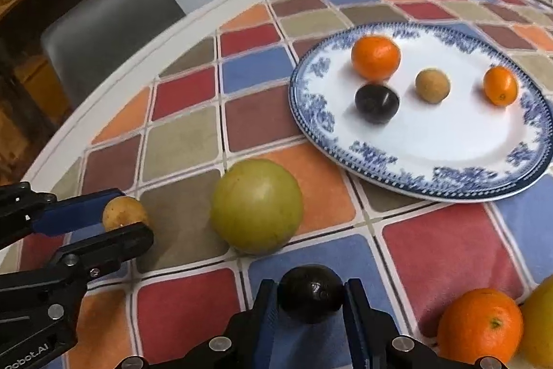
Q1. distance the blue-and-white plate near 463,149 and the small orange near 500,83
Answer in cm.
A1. About 7.2 centimetres.

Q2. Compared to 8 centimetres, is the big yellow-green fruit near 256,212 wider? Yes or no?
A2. No.

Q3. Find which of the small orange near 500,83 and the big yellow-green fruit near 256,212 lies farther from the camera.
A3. The small orange.

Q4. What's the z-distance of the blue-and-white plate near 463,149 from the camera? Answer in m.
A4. About 0.180 metres.

